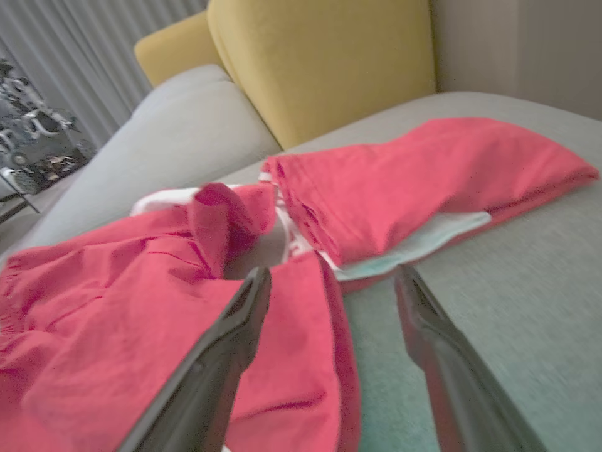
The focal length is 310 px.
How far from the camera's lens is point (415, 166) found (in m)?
0.217

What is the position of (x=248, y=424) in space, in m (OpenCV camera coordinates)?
(-0.026, 0.097, 0.146)

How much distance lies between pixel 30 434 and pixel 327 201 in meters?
0.241

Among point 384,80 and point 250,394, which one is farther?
point 384,80

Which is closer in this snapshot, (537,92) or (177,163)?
(537,92)

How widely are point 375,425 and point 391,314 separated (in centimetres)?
6.1

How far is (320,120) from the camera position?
0.553m

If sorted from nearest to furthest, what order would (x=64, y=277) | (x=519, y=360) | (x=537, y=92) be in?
(x=519, y=360), (x=64, y=277), (x=537, y=92)

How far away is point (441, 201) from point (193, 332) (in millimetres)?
164

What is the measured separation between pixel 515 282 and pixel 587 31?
1.622 feet

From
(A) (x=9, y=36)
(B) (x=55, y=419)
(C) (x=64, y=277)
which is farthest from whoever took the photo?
(A) (x=9, y=36)

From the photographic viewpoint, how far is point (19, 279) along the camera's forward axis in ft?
0.863

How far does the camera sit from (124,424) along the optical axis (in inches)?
6.08

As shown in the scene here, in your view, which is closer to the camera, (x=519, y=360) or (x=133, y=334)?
(x=519, y=360)

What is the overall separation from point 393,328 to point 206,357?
12.7 cm

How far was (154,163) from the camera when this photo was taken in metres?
0.688

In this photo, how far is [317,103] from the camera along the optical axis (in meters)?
0.537

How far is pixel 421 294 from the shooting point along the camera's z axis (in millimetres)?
90

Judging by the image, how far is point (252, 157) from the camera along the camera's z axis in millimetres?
636

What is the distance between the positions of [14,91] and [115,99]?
786mm

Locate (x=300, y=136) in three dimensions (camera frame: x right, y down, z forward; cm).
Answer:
(-0.1, -16.0, 57.5)

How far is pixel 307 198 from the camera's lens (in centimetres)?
23.9

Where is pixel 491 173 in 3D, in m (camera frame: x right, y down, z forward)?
(0.129, -0.036, 0.202)
